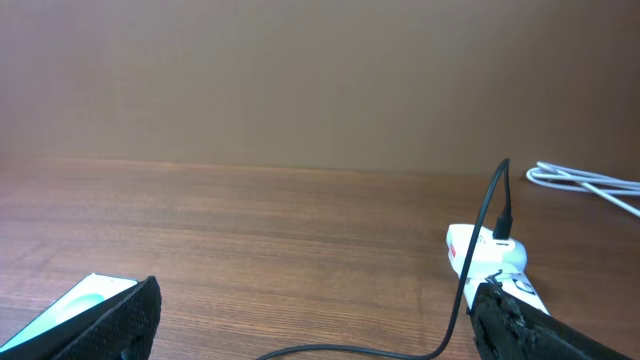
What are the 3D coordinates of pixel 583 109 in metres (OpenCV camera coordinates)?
(0.450, -0.118, 0.542)

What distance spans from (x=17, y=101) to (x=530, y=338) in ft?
2.98

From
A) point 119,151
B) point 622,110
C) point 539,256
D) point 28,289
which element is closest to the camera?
point 28,289

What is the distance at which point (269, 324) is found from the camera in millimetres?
311

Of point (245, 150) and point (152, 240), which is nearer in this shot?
point (152, 240)

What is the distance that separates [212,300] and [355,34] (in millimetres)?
448

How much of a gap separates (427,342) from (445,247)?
0.15 m

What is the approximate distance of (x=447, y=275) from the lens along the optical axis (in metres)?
0.37

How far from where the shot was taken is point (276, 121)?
2.017 ft

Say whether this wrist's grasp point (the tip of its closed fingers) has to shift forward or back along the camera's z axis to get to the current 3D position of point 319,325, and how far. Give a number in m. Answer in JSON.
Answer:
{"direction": "forward", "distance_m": 0.216}

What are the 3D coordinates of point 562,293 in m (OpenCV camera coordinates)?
(0.266, 0.124, 0.348)

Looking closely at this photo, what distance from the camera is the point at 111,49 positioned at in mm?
591

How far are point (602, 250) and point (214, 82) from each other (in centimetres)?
64.5

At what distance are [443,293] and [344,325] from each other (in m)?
0.12

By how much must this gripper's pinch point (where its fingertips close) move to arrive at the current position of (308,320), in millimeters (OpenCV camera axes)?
(-8, 103, 220)

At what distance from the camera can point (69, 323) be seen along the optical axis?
0.217 ft

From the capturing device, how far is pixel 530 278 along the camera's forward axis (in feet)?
1.21

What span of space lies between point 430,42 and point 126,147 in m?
0.62

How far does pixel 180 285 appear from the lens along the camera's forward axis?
0.36 metres

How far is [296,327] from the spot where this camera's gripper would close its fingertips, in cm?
23.9

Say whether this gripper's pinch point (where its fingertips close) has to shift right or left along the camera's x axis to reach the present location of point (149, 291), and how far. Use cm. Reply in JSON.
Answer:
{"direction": "left", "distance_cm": 4.6}

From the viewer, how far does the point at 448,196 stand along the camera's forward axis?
54.5 cm

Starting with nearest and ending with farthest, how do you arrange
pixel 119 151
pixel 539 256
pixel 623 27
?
pixel 539 256
pixel 623 27
pixel 119 151

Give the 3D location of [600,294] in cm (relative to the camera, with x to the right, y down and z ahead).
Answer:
(30.6, 12.4, 34.6)

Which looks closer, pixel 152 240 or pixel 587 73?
pixel 152 240

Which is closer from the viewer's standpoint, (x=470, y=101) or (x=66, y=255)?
(x=66, y=255)

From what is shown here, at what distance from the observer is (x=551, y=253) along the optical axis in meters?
0.41
